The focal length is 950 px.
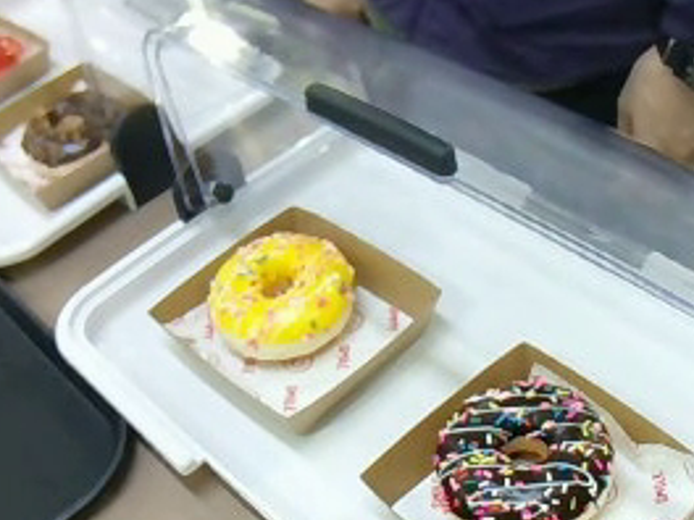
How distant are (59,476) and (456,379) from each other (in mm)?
251

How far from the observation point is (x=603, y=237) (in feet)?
1.240

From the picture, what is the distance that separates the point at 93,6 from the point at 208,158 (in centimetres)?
14.0

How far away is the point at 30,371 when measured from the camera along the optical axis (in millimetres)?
627

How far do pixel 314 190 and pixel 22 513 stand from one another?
0.317m

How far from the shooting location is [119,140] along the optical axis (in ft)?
2.308

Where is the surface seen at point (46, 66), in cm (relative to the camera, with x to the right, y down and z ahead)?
(-30.0, -19.7, 90.8)

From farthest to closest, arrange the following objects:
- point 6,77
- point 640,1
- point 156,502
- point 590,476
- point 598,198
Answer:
point 6,77 → point 640,1 → point 156,502 → point 590,476 → point 598,198

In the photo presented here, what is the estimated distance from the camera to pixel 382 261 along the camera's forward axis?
0.599m

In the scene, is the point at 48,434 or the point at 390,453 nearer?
the point at 390,453

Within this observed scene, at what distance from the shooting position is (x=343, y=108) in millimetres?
452

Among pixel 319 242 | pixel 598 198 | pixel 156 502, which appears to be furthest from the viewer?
pixel 319 242

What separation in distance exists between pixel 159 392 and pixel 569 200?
30.0cm

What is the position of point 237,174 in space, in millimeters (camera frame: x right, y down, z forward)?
(-77, -61, 668)

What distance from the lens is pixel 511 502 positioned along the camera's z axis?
45.6 cm

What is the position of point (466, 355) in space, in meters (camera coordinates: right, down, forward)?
(0.072, 0.058, 0.570)

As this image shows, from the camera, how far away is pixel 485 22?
77.9 cm

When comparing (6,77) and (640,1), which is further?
(6,77)

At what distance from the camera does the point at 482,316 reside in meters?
0.592

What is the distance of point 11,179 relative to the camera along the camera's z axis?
2.592 ft

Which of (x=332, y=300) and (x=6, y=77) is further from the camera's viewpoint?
(x=6, y=77)

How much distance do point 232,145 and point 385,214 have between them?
11.8cm

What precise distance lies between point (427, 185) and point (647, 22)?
0.803 feet
